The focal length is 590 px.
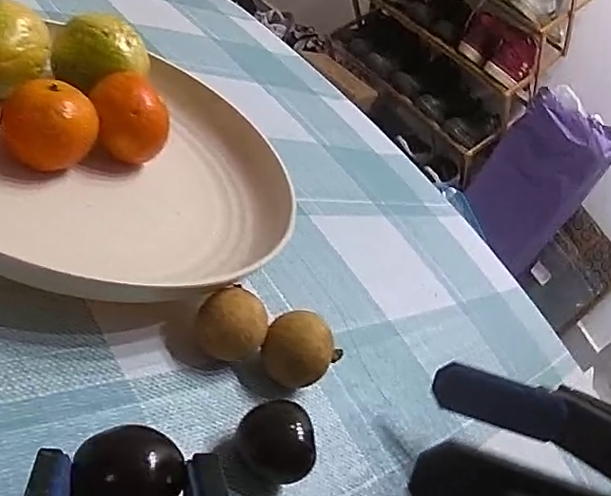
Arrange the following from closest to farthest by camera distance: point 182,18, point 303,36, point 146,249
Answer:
1. point 146,249
2. point 182,18
3. point 303,36

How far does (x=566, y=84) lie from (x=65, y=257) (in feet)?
5.884

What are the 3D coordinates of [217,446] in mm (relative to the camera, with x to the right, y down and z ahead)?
(-26, 62, 175)

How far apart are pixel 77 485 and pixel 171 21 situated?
0.435 metres

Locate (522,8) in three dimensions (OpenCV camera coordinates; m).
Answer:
(0.629, -0.644, 1.428)

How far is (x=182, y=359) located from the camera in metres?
0.193

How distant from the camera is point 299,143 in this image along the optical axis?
0.390 meters

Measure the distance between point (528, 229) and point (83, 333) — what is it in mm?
1520

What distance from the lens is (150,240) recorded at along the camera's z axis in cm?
22.4

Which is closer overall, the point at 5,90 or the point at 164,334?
the point at 164,334

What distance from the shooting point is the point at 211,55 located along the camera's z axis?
44.0 cm

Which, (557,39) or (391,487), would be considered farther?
(557,39)

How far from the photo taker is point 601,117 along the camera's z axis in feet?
5.232

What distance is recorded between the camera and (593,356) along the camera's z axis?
1635 mm

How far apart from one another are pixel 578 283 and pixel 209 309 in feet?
5.272

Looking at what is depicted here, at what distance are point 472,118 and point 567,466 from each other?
5.013 feet

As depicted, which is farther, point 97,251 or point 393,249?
point 393,249

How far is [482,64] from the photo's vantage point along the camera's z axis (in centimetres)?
157.7

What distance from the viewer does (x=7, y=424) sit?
13.8 centimetres

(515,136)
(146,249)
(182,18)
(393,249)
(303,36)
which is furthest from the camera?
(303,36)

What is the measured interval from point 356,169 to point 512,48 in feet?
4.430

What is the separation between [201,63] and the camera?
0.415m

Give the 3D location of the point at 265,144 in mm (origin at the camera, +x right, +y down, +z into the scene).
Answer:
(-19, -51, 290)
